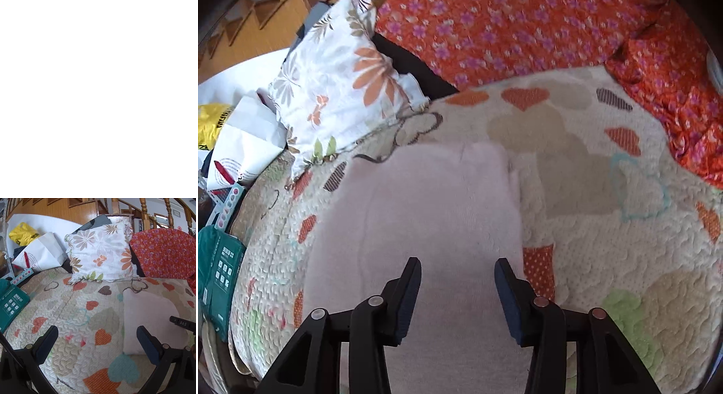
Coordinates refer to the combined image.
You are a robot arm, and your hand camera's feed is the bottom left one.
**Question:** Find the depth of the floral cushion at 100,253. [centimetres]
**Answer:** 51.1 centimetres

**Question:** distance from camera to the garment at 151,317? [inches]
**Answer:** 9.9 inches

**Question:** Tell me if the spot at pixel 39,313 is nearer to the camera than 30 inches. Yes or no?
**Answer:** yes

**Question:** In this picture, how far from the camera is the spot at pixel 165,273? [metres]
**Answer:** 0.532 metres

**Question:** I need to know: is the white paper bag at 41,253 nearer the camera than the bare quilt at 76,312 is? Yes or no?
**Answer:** no

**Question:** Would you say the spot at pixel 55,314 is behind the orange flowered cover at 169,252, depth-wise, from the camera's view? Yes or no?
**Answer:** no

